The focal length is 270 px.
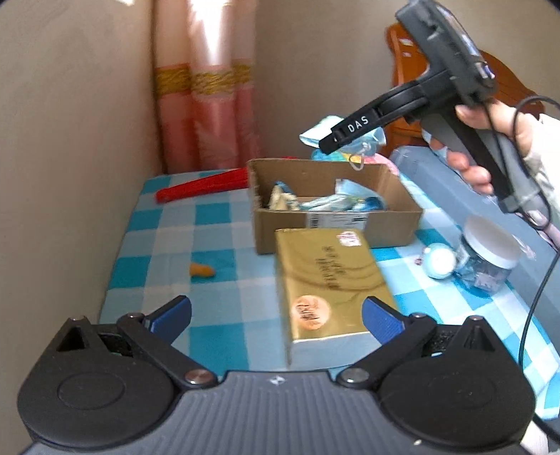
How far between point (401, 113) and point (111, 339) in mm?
204

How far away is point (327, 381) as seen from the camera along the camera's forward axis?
0.186ft

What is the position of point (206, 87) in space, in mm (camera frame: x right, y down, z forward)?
(-145, -278, 459)

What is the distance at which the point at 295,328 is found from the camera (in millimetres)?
180

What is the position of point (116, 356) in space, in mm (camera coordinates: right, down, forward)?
(-47, 37, 59)

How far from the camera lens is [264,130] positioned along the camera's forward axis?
3.695ft

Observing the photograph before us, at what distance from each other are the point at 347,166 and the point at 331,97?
0.851 m

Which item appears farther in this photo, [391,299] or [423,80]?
[391,299]

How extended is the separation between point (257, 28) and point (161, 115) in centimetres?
65.2

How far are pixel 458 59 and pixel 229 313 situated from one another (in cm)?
29.1

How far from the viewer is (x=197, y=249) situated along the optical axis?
0.330m

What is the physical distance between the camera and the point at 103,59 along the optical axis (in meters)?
0.235

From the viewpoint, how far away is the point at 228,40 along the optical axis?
0.414 metres

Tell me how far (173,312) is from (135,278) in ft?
0.702

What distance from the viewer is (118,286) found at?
0.880 ft

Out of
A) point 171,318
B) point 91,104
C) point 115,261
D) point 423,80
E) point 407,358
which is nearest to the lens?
point 407,358

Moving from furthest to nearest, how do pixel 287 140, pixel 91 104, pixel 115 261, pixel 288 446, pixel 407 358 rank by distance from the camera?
pixel 287 140 > pixel 115 261 > pixel 91 104 > pixel 407 358 > pixel 288 446

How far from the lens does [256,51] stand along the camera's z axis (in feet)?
2.972

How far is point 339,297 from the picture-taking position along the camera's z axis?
0.203 meters

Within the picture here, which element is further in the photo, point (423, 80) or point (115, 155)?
point (115, 155)

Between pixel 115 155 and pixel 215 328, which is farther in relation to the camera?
pixel 115 155

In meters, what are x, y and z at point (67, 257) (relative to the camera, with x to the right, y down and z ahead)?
(-0.198, 0.026, 0.188)

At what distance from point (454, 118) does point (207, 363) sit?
28.5cm
